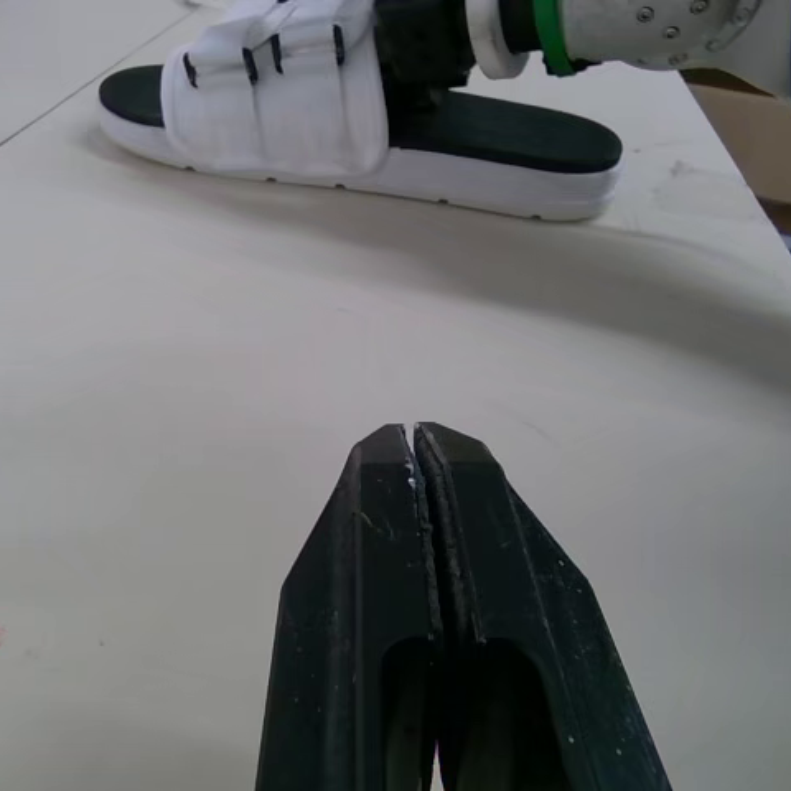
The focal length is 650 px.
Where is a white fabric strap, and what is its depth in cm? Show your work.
Pixel: (276, 91)
Endpoints: (162, 88), (381, 88)
Apparent size = 381 - 162 = 219 px
True size ≈ 10.1 cm
Depth = focal length × true size / apparent size = 650 × 10.1 / 219 = 30.0 cm
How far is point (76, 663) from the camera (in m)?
0.14
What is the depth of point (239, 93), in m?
0.29
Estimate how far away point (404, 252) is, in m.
0.28
